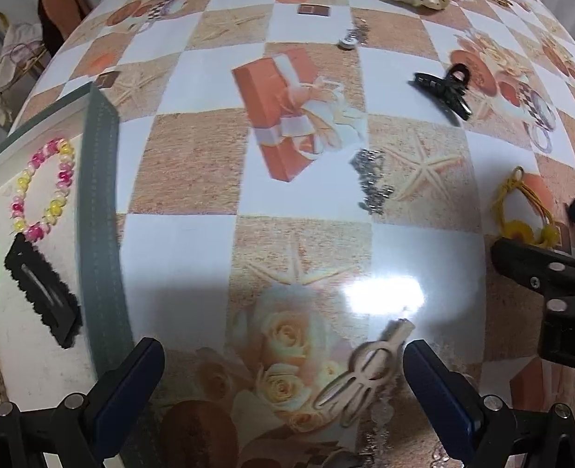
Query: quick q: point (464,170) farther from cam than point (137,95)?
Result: nope
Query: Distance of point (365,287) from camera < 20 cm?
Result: yep
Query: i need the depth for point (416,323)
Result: approximately 12 cm
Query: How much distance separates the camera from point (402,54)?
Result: approximately 16 cm
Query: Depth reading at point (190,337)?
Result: approximately 12 cm
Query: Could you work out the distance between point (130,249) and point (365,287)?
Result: approximately 12 cm
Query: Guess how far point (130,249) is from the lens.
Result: approximately 13 cm
